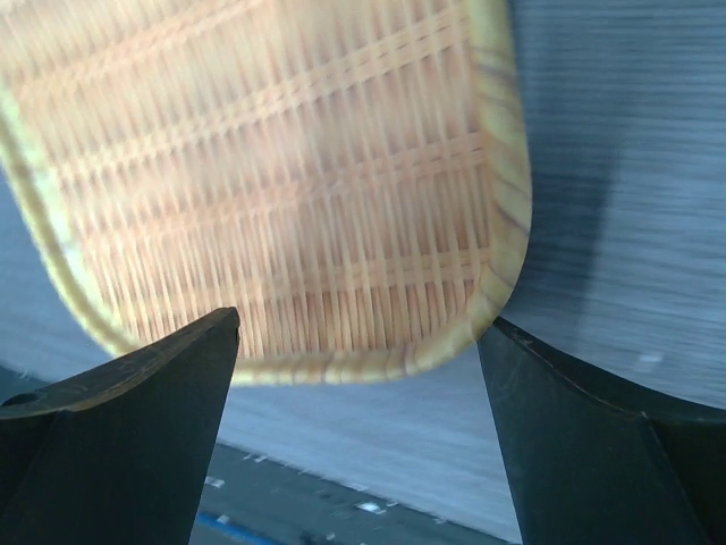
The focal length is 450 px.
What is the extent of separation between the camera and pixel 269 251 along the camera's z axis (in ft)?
0.542

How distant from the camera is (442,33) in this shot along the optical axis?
0.126m

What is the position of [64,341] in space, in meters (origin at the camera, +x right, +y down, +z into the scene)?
(-0.168, 0.039, 0.246)

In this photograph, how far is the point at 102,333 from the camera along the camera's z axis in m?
0.199

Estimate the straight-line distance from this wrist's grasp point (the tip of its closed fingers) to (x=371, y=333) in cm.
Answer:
1.2

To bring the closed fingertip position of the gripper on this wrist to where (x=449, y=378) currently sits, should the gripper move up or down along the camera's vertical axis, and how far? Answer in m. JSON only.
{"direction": "down", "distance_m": 0.023}

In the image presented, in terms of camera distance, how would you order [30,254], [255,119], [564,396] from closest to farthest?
1. [564,396]
2. [255,119]
3. [30,254]

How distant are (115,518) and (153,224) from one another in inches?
4.97

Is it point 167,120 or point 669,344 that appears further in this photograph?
point 167,120

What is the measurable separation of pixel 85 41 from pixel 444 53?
0.136 m

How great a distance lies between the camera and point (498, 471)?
0.175 meters

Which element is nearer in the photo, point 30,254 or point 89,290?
point 89,290

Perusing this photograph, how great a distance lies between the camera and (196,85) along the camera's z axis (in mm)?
156

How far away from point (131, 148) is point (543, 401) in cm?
17.1

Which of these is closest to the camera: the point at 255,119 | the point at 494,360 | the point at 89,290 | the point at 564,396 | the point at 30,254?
the point at 564,396

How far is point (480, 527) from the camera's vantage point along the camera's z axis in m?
0.187

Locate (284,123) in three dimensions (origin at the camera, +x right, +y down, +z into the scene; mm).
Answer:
(-27, -50, 150)

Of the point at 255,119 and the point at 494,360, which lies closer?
the point at 494,360

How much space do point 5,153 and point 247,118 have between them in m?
0.121

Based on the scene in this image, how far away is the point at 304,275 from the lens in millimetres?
163

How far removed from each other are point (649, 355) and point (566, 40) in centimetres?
9.9

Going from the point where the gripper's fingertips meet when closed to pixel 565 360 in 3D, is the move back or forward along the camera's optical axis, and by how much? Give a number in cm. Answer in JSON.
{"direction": "back", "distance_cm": 5.1}

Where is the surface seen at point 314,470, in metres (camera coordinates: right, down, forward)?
(-0.024, 0.094, 0.210)

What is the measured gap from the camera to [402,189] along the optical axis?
14.2 cm

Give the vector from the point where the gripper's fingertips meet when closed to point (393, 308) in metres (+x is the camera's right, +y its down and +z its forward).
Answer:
(0.013, -0.005, 0.004)

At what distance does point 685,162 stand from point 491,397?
85mm

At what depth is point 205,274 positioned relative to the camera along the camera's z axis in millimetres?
178
